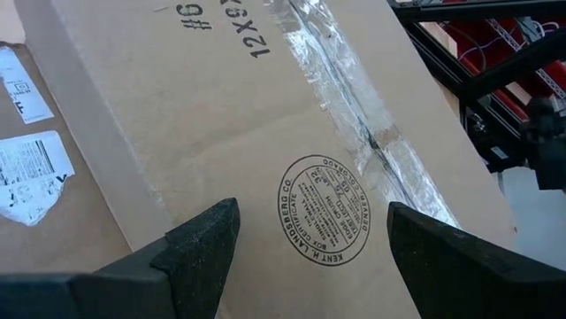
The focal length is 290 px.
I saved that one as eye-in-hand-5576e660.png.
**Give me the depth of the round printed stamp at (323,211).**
13.6 centimetres

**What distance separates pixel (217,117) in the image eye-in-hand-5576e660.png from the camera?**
12.3 centimetres

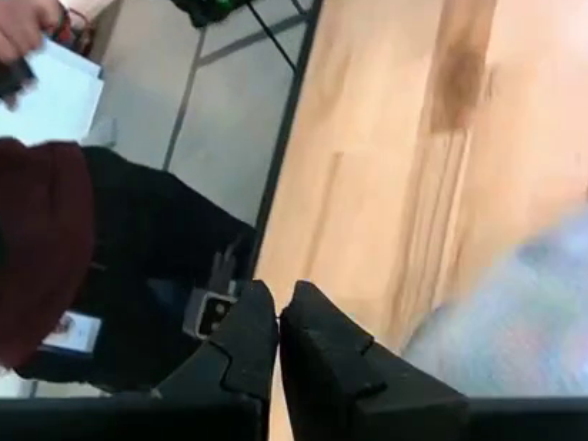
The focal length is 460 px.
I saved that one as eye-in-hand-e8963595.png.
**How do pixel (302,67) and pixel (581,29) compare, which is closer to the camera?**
Pixel (581,29)

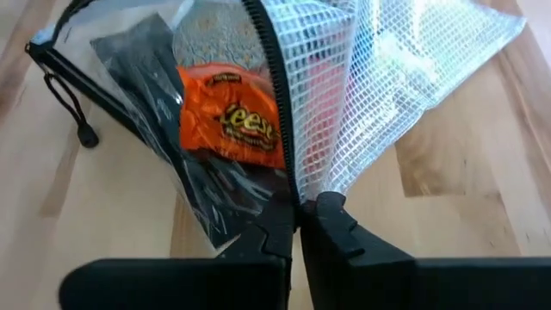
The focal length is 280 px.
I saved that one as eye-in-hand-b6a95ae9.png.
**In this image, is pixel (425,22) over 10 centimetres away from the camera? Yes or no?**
Yes

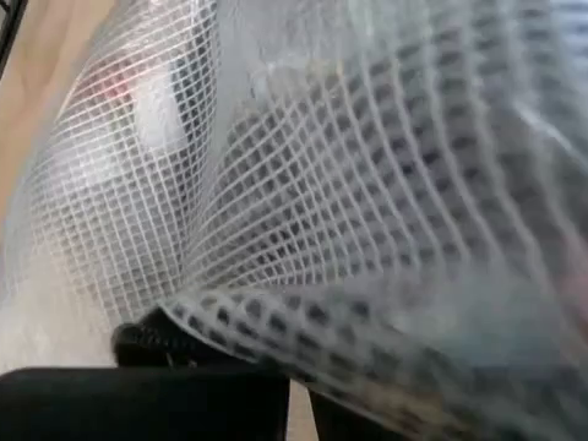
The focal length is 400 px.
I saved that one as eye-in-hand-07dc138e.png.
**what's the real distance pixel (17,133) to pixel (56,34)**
7.7 centimetres

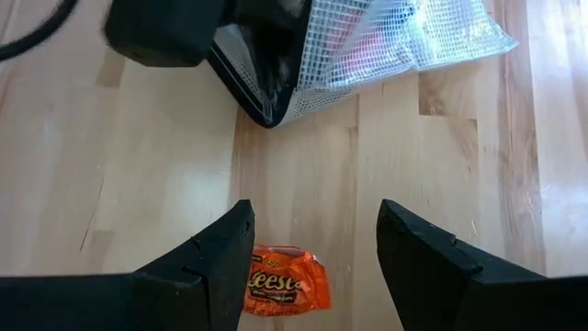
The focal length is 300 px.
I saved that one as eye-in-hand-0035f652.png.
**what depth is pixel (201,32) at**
12.0 centimetres

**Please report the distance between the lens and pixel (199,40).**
12.0 centimetres

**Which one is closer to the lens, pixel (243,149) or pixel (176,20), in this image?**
Pixel (176,20)

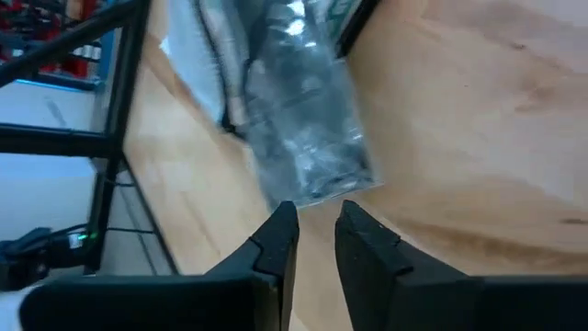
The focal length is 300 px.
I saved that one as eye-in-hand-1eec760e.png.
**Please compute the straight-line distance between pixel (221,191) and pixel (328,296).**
13.8 centimetres

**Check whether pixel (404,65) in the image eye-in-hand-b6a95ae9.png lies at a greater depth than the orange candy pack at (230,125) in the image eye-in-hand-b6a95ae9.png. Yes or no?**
Yes

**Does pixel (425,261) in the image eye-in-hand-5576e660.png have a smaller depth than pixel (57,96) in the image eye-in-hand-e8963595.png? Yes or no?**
Yes

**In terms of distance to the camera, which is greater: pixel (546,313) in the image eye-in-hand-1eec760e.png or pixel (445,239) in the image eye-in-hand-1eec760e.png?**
Pixel (445,239) in the image eye-in-hand-1eec760e.png

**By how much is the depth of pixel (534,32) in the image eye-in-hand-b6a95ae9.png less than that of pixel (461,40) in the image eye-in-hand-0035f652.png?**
6.6 centimetres

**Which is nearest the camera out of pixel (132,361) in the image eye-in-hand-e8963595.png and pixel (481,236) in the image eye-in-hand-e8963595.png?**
Pixel (481,236) in the image eye-in-hand-e8963595.png

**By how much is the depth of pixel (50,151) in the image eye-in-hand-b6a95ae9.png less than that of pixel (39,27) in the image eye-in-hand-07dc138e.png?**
5.4 centimetres

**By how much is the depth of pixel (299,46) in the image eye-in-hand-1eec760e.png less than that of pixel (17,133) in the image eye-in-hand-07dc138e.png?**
9.9 centimetres

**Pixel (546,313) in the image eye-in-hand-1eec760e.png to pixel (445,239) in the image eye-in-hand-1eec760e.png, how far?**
9.7 centimetres

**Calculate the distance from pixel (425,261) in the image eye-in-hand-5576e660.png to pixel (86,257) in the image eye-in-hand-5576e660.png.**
19.2 centimetres

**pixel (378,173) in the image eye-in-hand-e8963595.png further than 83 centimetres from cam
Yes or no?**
No

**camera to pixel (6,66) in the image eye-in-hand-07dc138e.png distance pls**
28.1 centimetres

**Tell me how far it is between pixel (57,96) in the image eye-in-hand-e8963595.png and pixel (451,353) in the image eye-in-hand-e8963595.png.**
380.5 centimetres

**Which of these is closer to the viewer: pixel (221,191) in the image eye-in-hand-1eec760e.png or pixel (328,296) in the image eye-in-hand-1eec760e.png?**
Pixel (328,296) in the image eye-in-hand-1eec760e.png

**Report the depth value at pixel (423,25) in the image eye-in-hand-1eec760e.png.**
13.7 centimetres

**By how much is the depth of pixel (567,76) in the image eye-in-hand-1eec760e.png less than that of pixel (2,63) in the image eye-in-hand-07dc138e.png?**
18.4 centimetres

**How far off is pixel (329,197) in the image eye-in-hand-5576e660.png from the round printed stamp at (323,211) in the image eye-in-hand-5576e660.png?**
0.8 centimetres

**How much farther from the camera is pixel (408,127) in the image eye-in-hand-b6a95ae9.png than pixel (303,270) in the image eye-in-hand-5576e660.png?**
4.3 centimetres

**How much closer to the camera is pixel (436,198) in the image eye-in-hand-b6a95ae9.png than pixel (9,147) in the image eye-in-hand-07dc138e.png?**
10.1 centimetres

